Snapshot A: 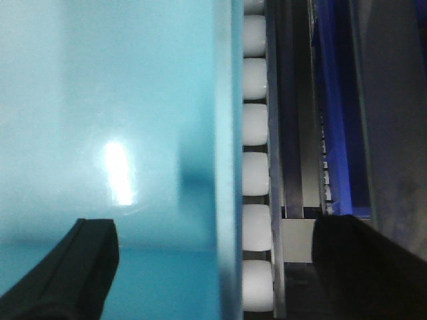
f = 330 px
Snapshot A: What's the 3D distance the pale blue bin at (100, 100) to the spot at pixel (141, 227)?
Just about 8.6cm.
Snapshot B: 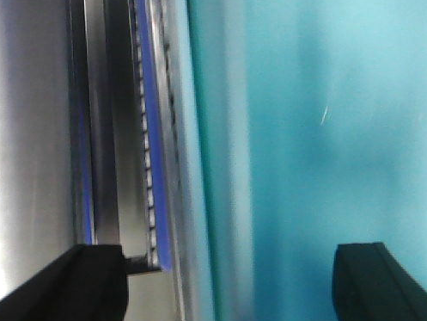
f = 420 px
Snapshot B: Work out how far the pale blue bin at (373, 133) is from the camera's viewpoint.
Its depth is about 20.5cm.
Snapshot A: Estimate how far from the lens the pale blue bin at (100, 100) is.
21.0cm.
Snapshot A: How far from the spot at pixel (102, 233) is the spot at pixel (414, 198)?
I'd say 17.6cm.
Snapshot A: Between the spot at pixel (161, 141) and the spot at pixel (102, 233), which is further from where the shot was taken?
The spot at pixel (161, 141) lies farther out.
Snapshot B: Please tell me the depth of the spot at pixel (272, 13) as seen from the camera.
It's 20.0cm away.
